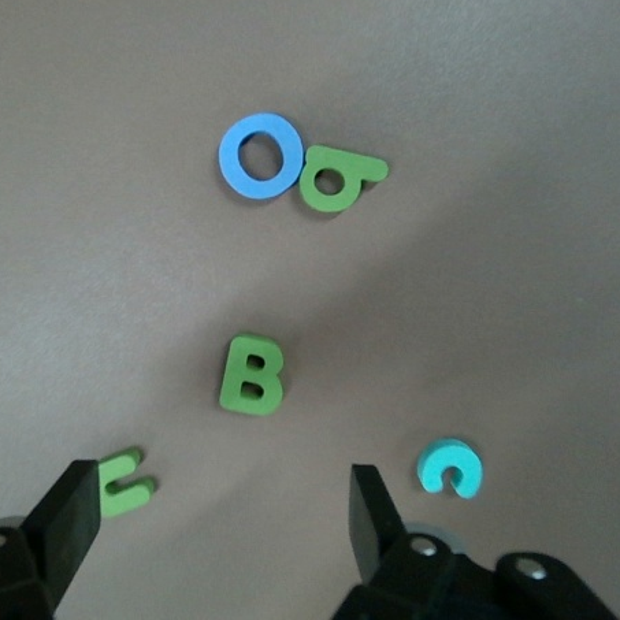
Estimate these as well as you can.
The small green letter seen at (251, 390) is roughly 0.9 inches across.
